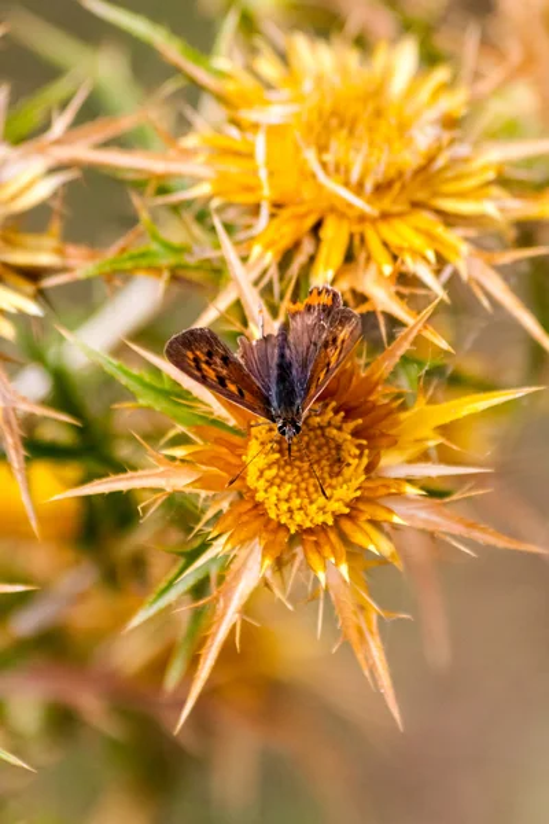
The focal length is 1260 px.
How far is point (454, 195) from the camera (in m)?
0.191
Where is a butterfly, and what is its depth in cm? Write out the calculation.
Position in the image: (275, 360)
Edges: (194, 379), (360, 335)
Size in the image = sqrt((360 - 194)^2 + (379 - 335)^2) = 172 px
Physical size: about 2.2 cm
Distance from the camera = focal length * physical size / size in the image = 1260 * 2.2 / 172 = 16.1 cm
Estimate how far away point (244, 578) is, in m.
0.161
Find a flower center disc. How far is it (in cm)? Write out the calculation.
Position in the image: (306, 470)
Edges: (254, 495), (364, 442)
Size in the image = sqrt((364 - 254)^2 + (495 - 442)^2) = 122 px
Physical size: about 1.6 cm
Distance from the camera = focal length * physical size / size in the image = 1260 * 1.6 / 122 = 16.5 cm
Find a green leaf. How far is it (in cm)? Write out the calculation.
Position in the image: (154, 390)
Edges: (66, 335), (231, 430)
Size in the image = sqrt((231 - 66)^2 + (430 - 335)^2) = 190 px
Physical size: about 2.6 cm
Distance from the camera = focal length * physical size / size in the image = 1260 * 2.6 / 190 = 17.2 cm
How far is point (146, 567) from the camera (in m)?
0.221
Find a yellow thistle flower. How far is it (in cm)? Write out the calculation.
Position in the image: (320, 496)
Edges: (61, 496), (522, 393)
Size in the image = sqrt((522 - 61)^2 + (496 - 393)^2) = 472 px
Physical size: about 6.2 cm
Distance from the camera = focal length * physical size / size in the image = 1260 * 6.2 / 472 = 16.6 cm
